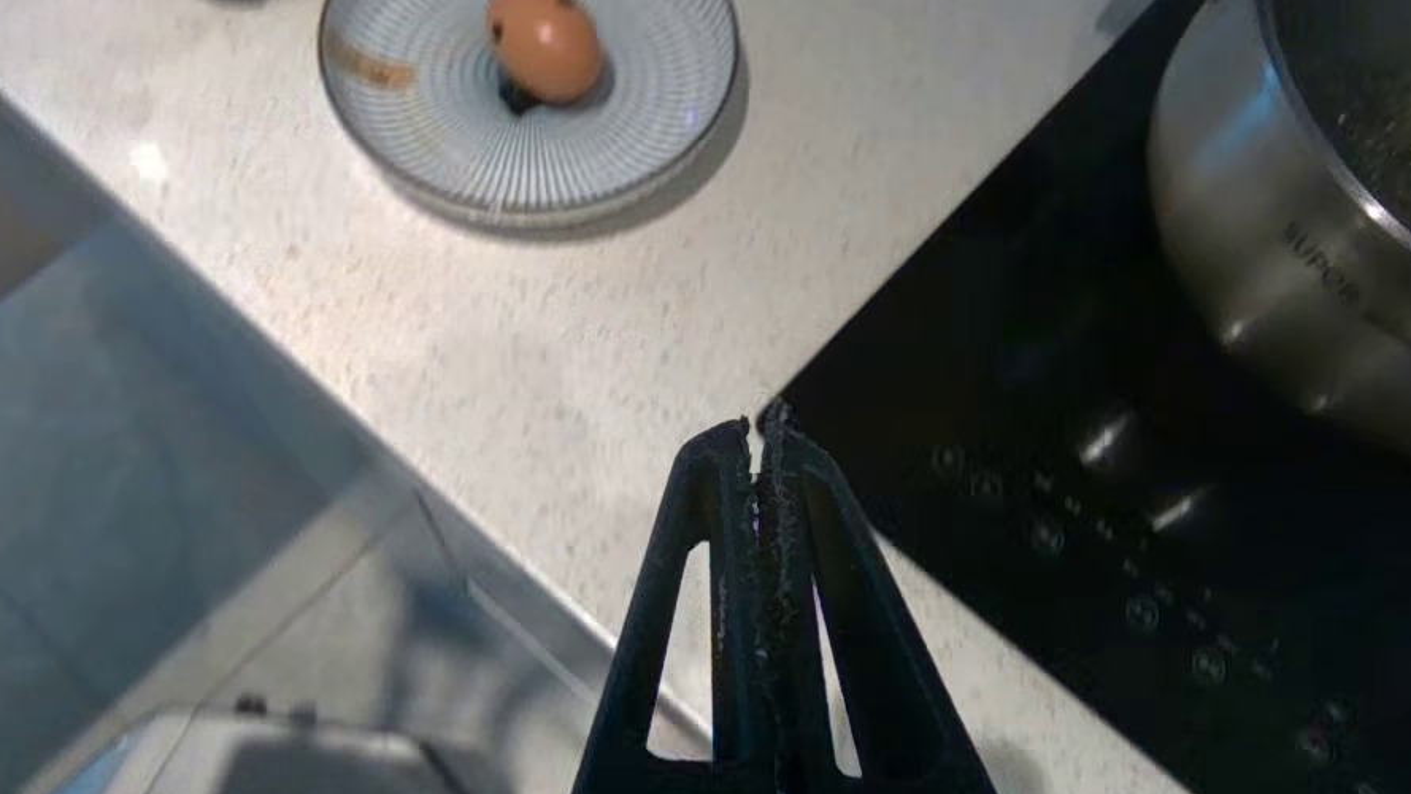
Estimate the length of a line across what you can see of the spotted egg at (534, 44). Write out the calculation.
Real size ≈ 4.4 cm
Edge pixels: (495, 58), (595, 25)
Size in the image = √((595 - 495)² + (58 - 25)²) = 105 px
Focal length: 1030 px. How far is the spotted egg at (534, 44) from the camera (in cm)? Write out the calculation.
Distance from the camera = focal length × real size / size in the image = 1030 × 4.4 / 105 = 43.2 cm
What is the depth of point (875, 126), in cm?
47.2
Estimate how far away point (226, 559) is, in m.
1.26
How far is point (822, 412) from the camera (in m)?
0.41
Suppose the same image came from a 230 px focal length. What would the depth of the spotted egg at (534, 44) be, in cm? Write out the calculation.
Distance from the camera = focal length × real size / size in the image = 230 × 4.4 / 105 = 9.6 cm
